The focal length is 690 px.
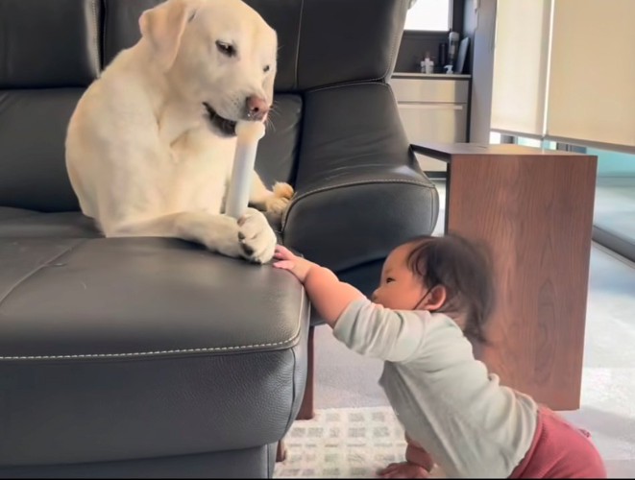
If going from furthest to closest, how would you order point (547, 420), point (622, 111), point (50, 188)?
point (622, 111) > point (50, 188) > point (547, 420)

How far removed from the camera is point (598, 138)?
2.91 m

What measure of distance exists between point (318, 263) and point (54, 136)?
97cm

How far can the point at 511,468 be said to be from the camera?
24.6 inches

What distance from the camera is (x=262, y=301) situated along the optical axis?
2.81 feet

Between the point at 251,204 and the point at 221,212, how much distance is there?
4.0 inches

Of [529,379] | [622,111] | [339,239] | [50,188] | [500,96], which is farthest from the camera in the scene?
[500,96]

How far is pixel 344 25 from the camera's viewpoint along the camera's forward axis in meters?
1.82

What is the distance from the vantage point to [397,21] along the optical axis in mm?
1818

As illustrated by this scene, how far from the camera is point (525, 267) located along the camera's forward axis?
1417 mm

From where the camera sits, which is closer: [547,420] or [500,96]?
[547,420]

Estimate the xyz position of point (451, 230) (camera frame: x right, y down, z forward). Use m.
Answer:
(0.26, -0.02, 1.36)

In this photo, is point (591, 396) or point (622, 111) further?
point (622, 111)

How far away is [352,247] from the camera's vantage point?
4.09 ft

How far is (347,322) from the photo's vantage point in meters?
0.93

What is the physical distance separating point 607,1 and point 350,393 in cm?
219

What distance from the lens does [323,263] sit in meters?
1.27

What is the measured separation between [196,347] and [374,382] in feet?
3.15

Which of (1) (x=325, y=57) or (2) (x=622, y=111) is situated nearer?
(1) (x=325, y=57)

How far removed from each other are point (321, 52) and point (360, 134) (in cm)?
36

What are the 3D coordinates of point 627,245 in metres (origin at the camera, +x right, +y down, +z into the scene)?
(1.36, 0.02, 3.03)

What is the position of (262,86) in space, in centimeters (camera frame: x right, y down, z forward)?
(-11, -31, 138)

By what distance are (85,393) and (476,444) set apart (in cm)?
44
